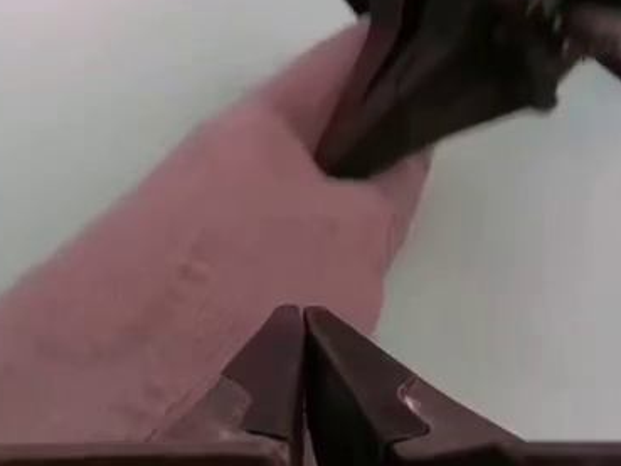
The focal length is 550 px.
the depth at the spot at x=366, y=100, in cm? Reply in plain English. Along the camera's viewing axis, the spot at x=366, y=100 is 18.4 cm out.
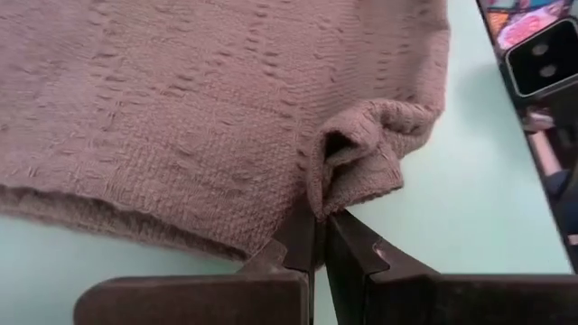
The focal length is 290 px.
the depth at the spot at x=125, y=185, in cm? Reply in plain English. Along the camera's viewing axis, the spot at x=125, y=185 is 10.2 cm out.
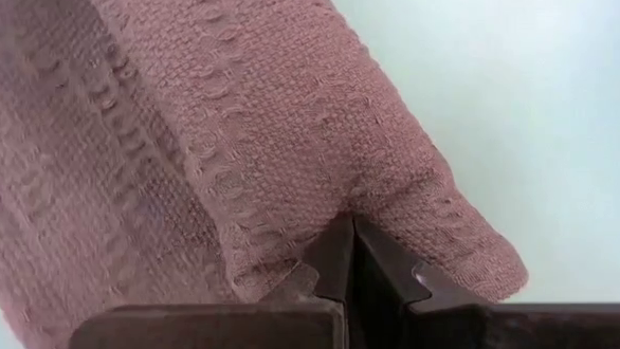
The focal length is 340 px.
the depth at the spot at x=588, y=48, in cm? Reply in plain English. Along the camera's viewing axis, the spot at x=588, y=48 is 11.2 cm out.
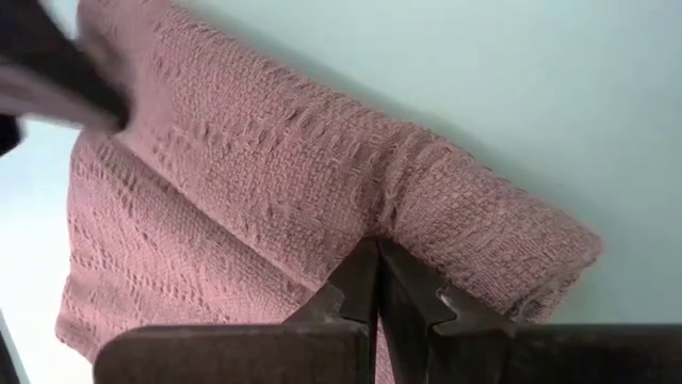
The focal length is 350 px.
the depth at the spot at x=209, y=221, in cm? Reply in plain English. Along the camera's viewing axis, the spot at x=209, y=221 is 14.3 cm out.
